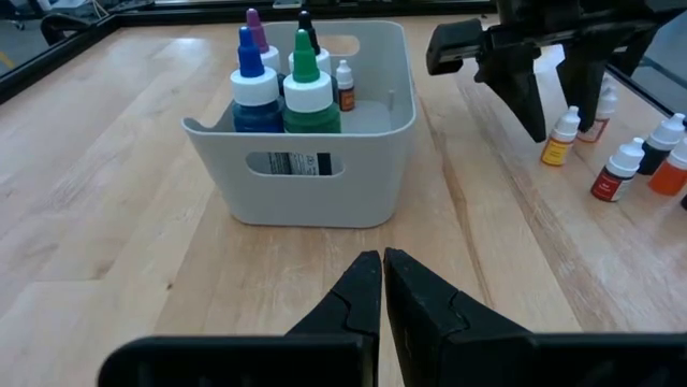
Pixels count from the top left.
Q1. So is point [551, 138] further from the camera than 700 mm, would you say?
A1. No

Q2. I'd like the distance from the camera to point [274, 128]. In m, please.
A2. 0.206 m

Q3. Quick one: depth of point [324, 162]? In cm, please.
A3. 20.0 cm

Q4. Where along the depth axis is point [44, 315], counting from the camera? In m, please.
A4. 0.197 m

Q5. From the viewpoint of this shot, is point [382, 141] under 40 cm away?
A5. Yes

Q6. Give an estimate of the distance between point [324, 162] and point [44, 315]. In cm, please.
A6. 18.3 cm

